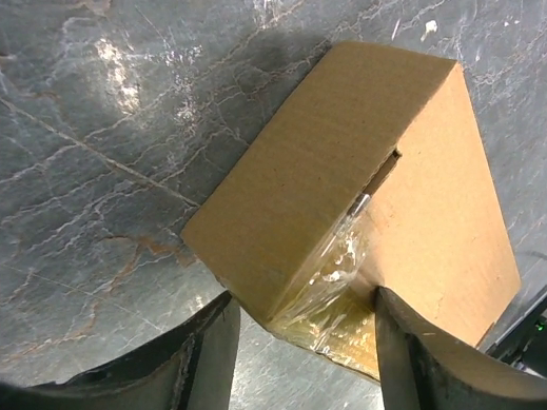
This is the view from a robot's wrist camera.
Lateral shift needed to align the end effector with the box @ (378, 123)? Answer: Right: 22 millimeters.
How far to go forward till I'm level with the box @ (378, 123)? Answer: 22 millimeters.
